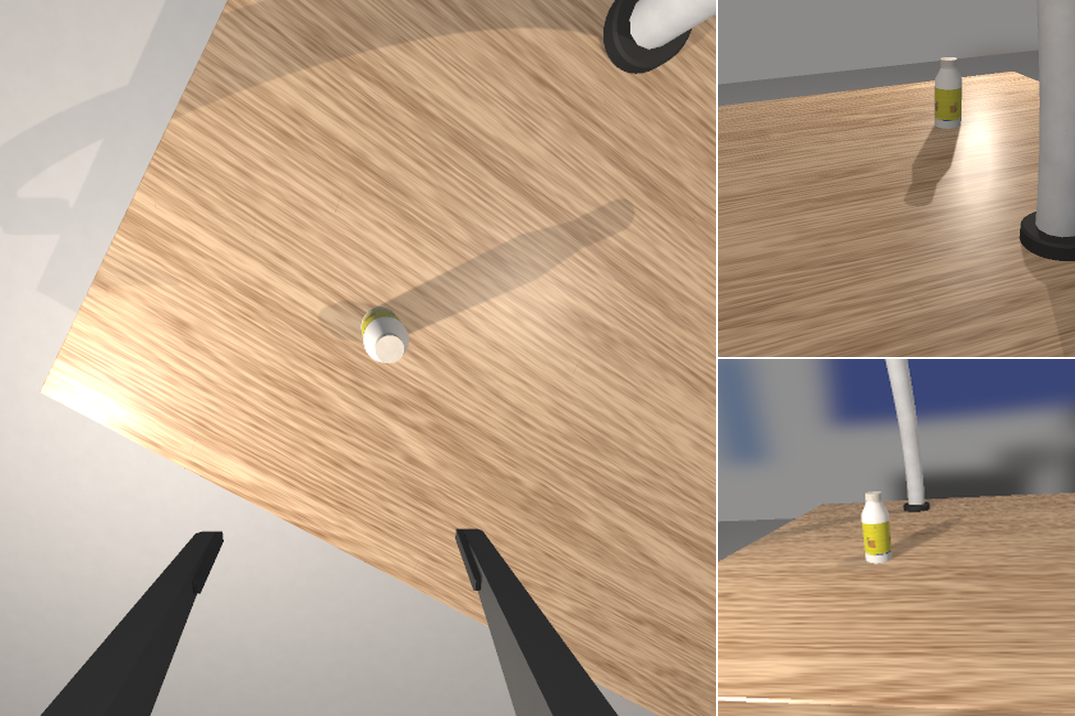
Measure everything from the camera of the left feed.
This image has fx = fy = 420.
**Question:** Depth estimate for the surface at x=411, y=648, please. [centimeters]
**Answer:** Maybe 189.7 centimeters.

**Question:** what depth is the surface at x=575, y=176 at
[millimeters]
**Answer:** That's 512 millimeters.

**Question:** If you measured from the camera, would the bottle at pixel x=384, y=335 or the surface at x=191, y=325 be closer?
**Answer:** the bottle at pixel x=384, y=335

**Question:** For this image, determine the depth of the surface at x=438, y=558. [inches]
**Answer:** Around 25.8 inches.

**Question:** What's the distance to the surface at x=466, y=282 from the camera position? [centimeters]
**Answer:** I'd estimate 54.3 centimeters.

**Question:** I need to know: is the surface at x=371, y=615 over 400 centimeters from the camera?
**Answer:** No.

